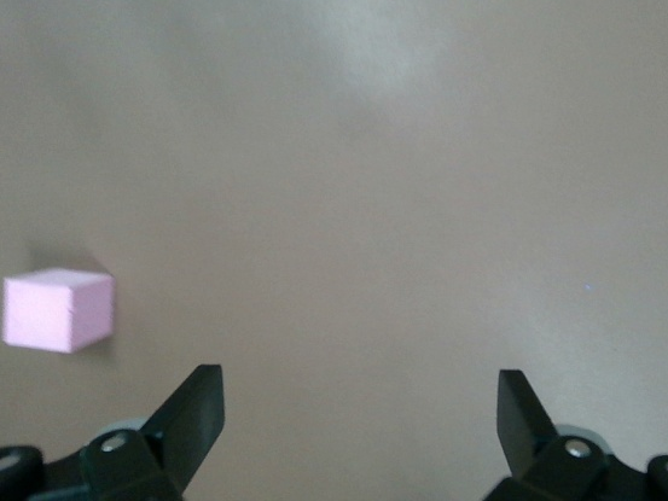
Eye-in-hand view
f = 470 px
Query: Does the spare pink block lie closer than 80 centimeters to the tips of the claw? True or false?
Result: true
